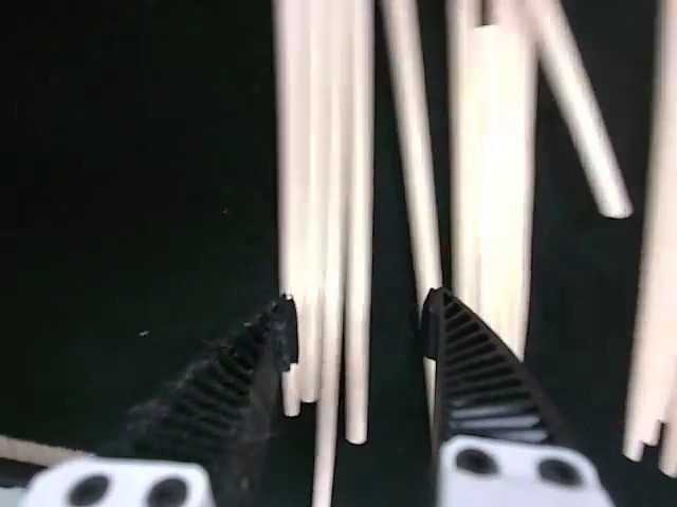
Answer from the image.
pixel (182, 297) z distance from camera: 0.143 m
pixel (543, 432) distance to camera: 0.082 m
pixel (522, 196) z distance from camera: 0.148 m
depth of pixel (330, 348): 0.153 m
further back: pixel (520, 416) or pixel (428, 379): pixel (428, 379)
distance from camera to pixel (418, 412): 0.165 m
